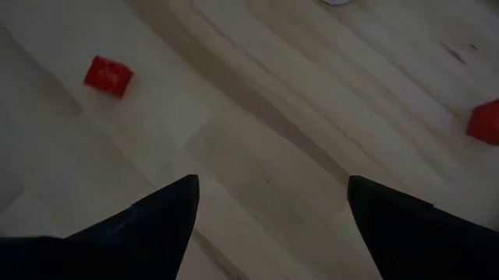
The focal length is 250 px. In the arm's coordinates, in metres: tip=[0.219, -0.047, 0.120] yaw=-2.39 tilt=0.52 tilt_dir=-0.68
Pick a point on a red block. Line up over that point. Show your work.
Red block: at (108, 76)
Where the gripper would land: (274, 181)
Error right in the image ≈ -0.162 m
Error up in the image ≈ 0.101 m
Image right, in the arm's axes = (cos(yaw), sin(yaw)) = (cos(-2.39), sin(-2.39)) = (-0.731, -0.683)
Image up, in the arm's axes = (-sin(yaw), cos(yaw)) = (0.683, -0.731)
Move = error right * image right + error up * image up = -0.162 * (-0.731, -0.683) + 0.101 * (0.683, -0.731) = (0.187, 0.037) m
Goal = tip + move = (0.219, -0.047) + (0.187, 0.037) = (0.406, -0.010) m
Distance to move = sqrt(0.187^2 + 0.037^2) = 0.191 m
Lined up before moving (within 0.02 m)? 0.191 >= 0.02, so no
